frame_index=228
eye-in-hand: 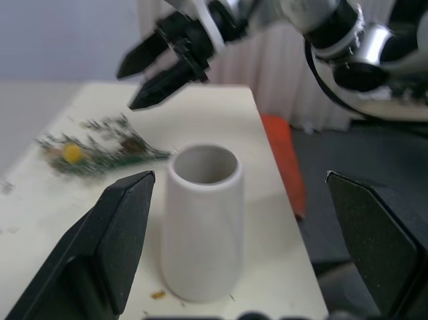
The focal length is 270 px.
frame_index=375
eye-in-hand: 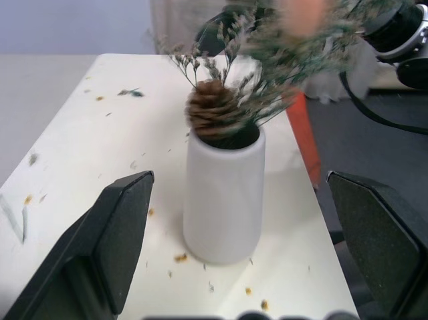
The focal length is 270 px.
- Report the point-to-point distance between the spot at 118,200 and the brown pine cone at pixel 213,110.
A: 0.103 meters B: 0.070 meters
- A: 0.103 meters
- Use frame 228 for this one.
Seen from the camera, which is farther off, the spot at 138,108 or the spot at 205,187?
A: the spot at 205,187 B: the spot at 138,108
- B: the spot at 138,108
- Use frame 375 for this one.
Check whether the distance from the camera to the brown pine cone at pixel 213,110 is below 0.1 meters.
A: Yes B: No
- B: No
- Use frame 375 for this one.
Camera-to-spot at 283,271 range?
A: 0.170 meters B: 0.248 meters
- B: 0.248 meters
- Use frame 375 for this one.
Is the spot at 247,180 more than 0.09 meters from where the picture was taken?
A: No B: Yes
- B: Yes
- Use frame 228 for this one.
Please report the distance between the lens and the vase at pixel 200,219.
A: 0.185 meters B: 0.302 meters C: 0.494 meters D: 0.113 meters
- A: 0.185 meters
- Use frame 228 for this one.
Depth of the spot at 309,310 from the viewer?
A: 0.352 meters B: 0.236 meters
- B: 0.236 meters
